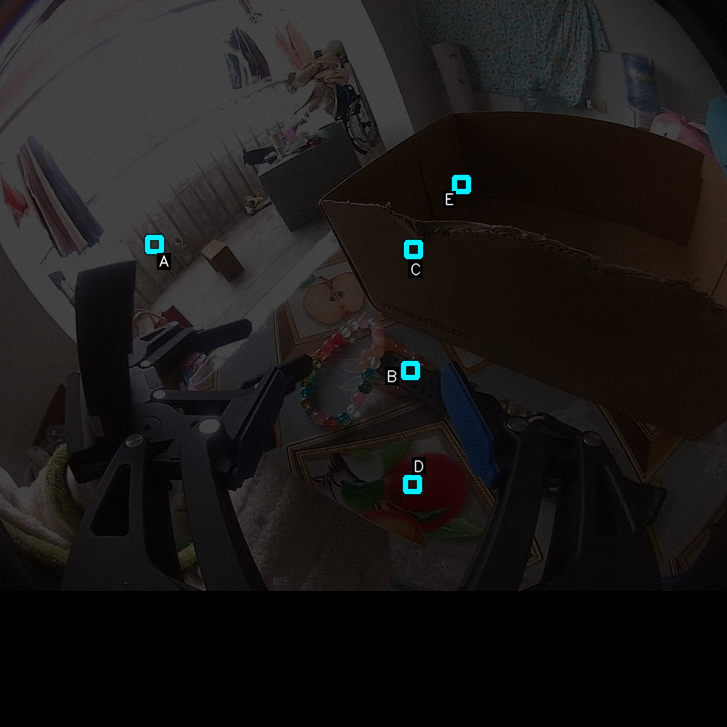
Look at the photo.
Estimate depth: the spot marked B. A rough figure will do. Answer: The scene depth at the spot marked B is 18 centimetres.
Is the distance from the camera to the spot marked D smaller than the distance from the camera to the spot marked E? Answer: yes
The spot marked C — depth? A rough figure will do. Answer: Measured from the camera, the spot marked C is 15 centimetres away.
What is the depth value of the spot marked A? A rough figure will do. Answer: The spot marked A appears at a camera distance of 181 centimetres.
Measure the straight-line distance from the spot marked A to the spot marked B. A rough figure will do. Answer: The 3D distance between the spot marked A and the spot marked B comes to 243 centimetres.
